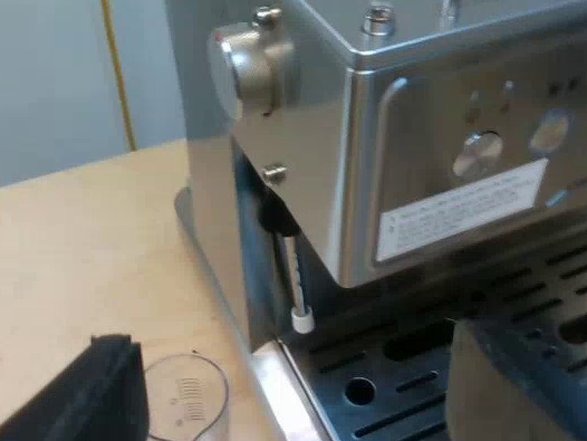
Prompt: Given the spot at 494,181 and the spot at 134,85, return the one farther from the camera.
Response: the spot at 134,85

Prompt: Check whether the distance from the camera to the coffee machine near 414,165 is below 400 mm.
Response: yes

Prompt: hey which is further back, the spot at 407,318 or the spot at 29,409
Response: the spot at 407,318

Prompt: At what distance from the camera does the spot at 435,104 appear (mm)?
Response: roughly 206 mm

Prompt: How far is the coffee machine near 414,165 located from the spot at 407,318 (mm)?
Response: roughly 252 mm

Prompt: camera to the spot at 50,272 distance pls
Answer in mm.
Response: roughly 567 mm

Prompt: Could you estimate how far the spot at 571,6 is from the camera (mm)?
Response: roughly 205 mm

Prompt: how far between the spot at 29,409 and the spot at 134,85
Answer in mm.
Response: roughly 892 mm

